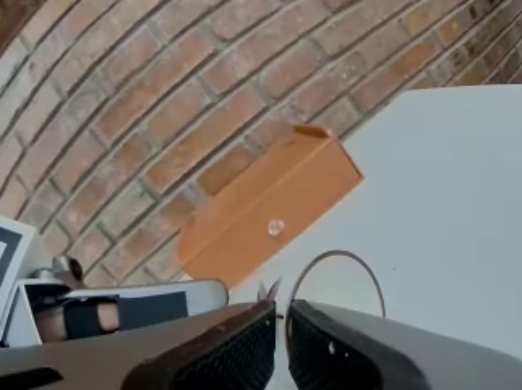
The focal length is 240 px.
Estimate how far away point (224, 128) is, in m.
0.383
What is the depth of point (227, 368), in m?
0.070
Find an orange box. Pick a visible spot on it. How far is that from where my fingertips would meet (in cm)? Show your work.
Where the fingertips would meet: at (262, 298), depth: about 10.7 cm
Orange box: at (271, 199), depth: about 27.5 cm
Ahead = object depth - fingertip depth = 27.5 - 10.7 = 16.8 cm
Right of the fingertips: about 0.0 cm
Down from the fingertips: about -3.5 cm
Total distance = sqrt(ahead^2 + right^2 + down^2) = sqrt(16.8^2 + 0.0^2 + (-3.5)^2) = 17.2 cm
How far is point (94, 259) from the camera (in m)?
0.392
